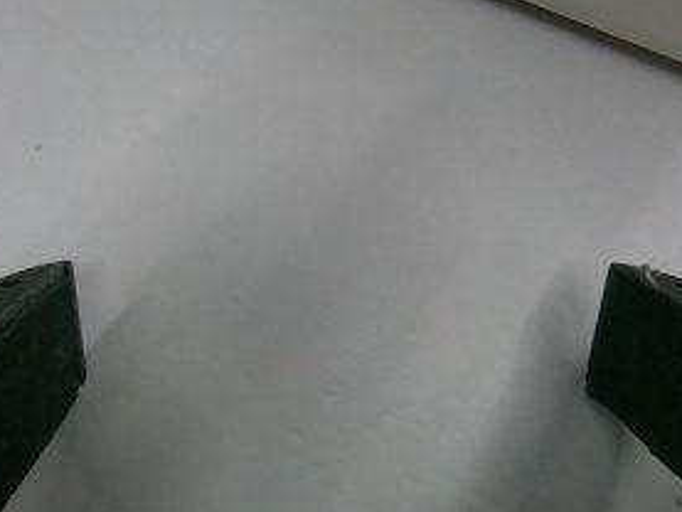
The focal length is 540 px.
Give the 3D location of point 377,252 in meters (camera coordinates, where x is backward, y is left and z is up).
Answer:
(-0.116, -0.008, 0.001)

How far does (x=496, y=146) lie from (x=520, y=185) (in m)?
0.011

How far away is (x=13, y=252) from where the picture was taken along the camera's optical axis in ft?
0.354

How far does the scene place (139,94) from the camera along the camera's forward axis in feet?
0.417

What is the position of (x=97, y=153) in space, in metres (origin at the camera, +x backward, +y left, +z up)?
(-0.119, 0.057, 0.024)

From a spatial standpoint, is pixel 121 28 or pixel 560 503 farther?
pixel 121 28

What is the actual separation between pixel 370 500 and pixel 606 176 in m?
0.089

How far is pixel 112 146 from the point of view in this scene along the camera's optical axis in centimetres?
12.0

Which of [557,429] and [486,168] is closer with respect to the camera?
[557,429]

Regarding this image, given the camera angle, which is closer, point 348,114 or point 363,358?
point 363,358

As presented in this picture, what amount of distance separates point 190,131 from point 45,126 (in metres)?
0.035

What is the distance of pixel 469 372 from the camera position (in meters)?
0.107

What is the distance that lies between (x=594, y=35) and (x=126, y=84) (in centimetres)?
12.2

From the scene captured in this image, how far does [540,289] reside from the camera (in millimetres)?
116

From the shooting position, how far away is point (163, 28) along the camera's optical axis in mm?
136

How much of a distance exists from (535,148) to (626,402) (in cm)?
6.4

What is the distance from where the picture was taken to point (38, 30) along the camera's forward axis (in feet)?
0.435

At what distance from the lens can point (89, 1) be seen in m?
0.138

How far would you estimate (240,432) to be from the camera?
0.322 feet

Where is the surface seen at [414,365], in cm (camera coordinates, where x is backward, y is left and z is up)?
(-10.6, -1.4, -2.1)

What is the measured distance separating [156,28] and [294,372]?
9.8cm
